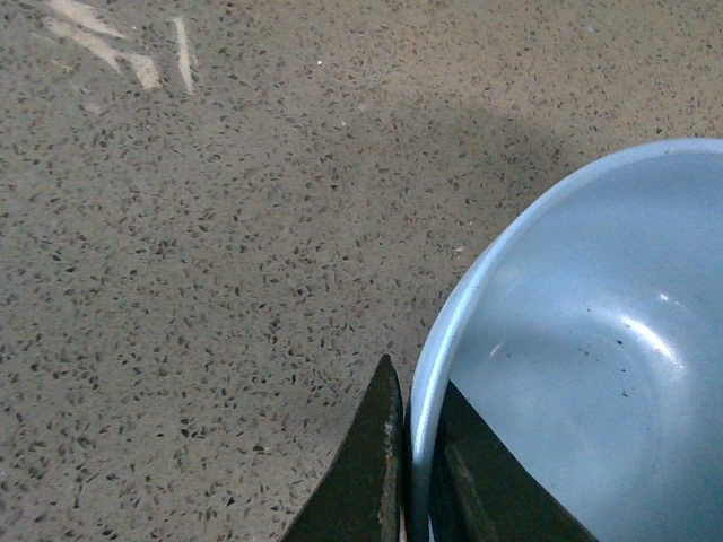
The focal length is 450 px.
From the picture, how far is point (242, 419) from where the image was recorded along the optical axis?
13.9 cm

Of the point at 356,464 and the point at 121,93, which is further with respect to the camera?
the point at 121,93

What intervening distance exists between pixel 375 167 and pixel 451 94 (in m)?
0.05

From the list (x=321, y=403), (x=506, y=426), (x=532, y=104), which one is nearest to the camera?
(x=506, y=426)

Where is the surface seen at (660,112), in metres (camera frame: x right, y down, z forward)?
(0.133, -0.074, 0.199)

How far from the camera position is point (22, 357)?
13.3 cm

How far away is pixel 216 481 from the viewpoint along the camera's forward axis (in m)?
0.13

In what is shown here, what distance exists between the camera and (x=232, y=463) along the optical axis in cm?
13.6

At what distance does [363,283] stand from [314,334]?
2.4 cm

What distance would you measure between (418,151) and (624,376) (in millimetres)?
104

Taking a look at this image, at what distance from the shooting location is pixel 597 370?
0.431ft

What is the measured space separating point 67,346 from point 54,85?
9.2 centimetres

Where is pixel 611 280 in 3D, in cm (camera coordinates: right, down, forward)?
(7.1, 0.1, 12.8)

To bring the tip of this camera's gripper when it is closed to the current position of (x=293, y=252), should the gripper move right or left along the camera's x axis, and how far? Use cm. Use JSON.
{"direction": "left", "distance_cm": 3.2}

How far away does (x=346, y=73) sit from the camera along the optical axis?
0.18 m

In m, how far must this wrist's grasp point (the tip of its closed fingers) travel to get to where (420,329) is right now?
0.06

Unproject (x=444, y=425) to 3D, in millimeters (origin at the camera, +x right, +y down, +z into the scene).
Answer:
(14, 25, 76)

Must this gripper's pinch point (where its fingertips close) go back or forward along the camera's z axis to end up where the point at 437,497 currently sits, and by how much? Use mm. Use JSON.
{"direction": "back", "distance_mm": 26}

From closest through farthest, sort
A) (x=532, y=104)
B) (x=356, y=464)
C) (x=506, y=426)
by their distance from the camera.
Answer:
(x=356, y=464) → (x=506, y=426) → (x=532, y=104)

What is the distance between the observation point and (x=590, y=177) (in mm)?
83

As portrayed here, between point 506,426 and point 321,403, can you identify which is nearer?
point 506,426

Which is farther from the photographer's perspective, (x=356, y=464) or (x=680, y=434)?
(x=680, y=434)

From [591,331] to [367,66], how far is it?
129 mm

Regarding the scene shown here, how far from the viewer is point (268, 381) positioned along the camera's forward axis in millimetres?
143

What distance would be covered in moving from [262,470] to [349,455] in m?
0.08

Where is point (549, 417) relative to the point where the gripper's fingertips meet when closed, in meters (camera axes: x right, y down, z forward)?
(0.044, 0.018, 0.025)

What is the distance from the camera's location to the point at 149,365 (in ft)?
0.45
